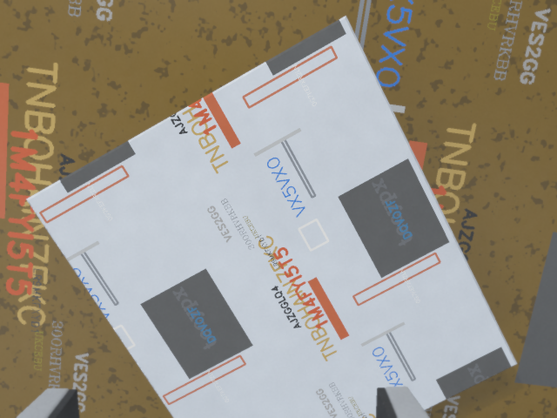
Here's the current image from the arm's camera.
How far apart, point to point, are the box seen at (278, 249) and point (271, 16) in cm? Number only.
9.0
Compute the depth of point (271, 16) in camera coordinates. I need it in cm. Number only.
18.3
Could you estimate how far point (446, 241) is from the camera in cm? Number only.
17.7
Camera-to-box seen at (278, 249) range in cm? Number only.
17.6
